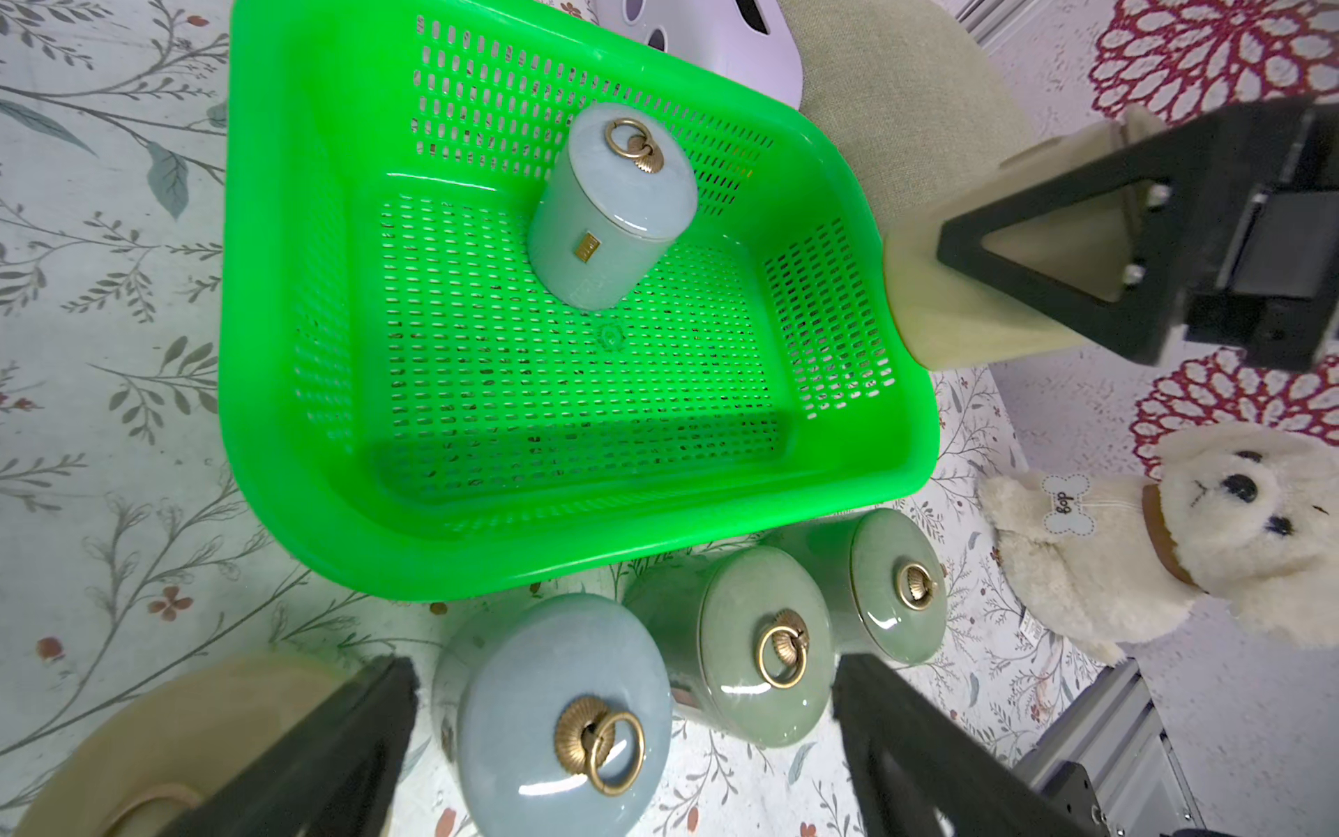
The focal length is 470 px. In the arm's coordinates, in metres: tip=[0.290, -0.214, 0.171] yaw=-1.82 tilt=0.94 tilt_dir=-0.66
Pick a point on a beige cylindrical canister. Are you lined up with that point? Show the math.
Beige cylindrical canister: pixel (934, 304)
Where the gripper would land if lowered straight down: (529, 650)
Gap right in the picture ≈ 0.150 m
Gap up in the picture ≈ 0.128 m
Picture right, in the arm's axes = (cos(yaw), sin(yaw)) = (cos(-1.82), sin(-1.82)) = (-0.247, -0.969)
Picture up, in the arm's axes = (-sin(yaw), cos(yaw)) = (0.969, -0.247)
Move = gap right × picture right + gap up × picture up = 0.150 × (-0.247, -0.969) + 0.128 × (0.969, -0.247) = (0.087, -0.177) m
Target = tip + move = (0.290, -0.214) + (0.087, -0.177) = (0.377, -0.391) m
Distance to move = √(0.087² + (-0.177)²) = 0.197 m
Lined up (within 0.02 m)? 0.197 ≥ 0.02, so no
